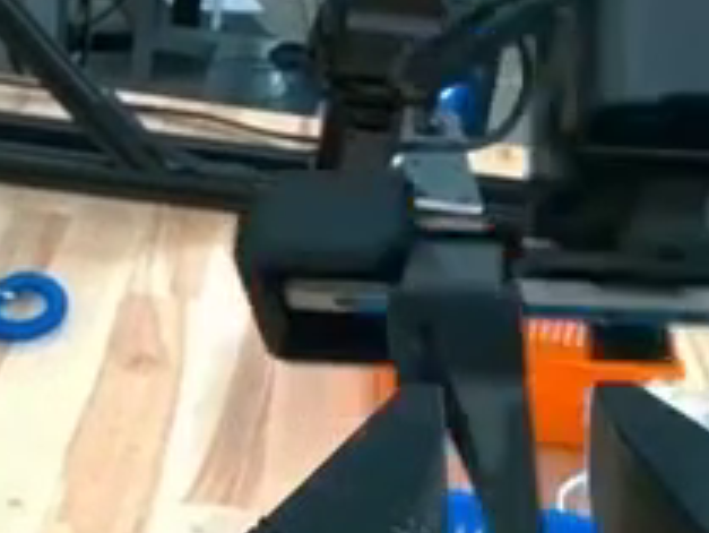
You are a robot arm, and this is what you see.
Distance of the surface at [232, 72] from the lens? Answer in cm. Round it. Answer: 255
How far is the surface at [317, 79] located from the surface at [235, 327]? Answer in cm. Round it. Answer: 19
distance the surface at [666, 147] and the surface at [551, 514]
Answer in cm. Round it. Answer: 22
between the surface at [235, 327] and the surface at [551, 514] which is further from camera Answer: surface at [235, 327]
What's the depth to the surface at [666, 147]? Answer in cm. Round it. Answer: 23
